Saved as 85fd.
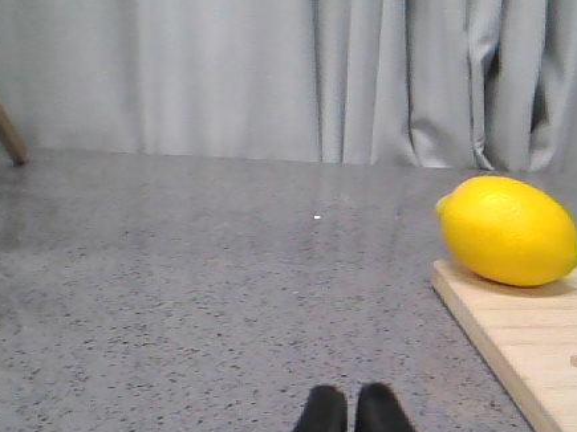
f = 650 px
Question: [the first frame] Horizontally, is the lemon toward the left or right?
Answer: right

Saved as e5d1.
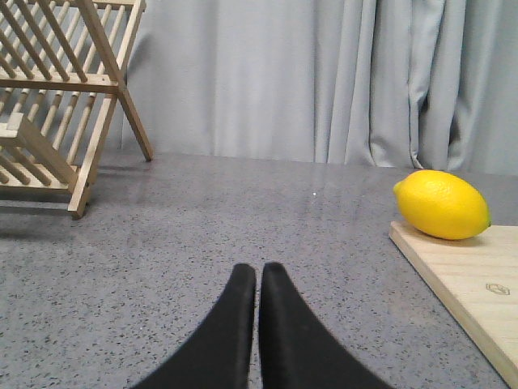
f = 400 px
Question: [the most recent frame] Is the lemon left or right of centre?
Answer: right

